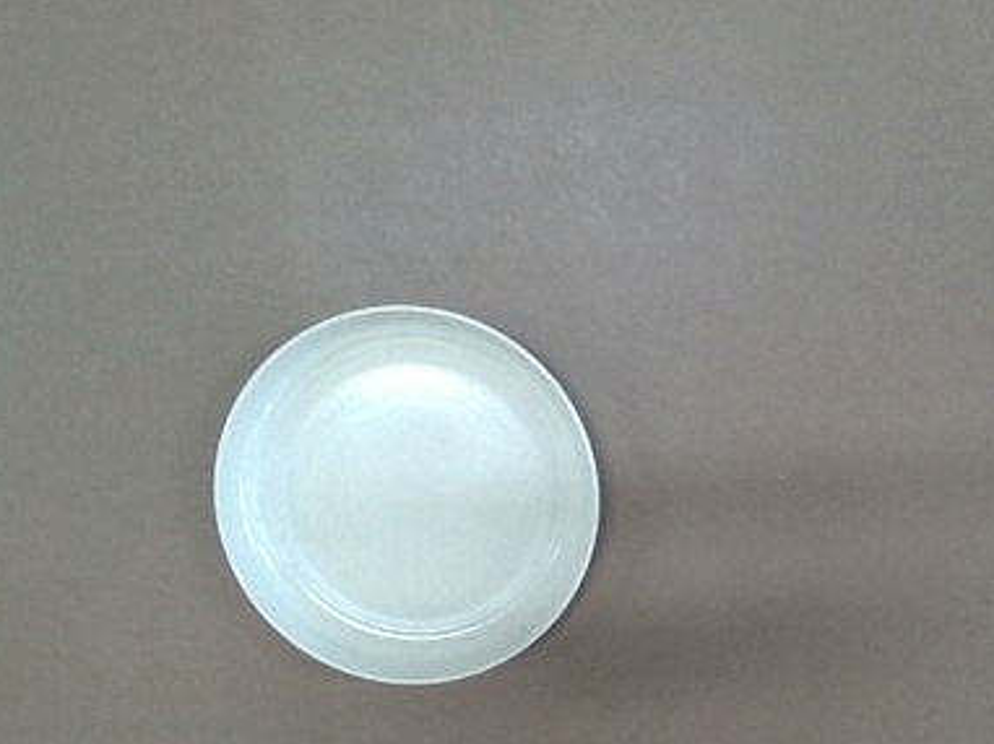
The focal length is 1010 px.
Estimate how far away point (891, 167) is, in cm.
50.6
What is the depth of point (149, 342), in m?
0.53
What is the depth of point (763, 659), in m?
0.55
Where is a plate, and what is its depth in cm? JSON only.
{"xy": [407, 482], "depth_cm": 53.5}
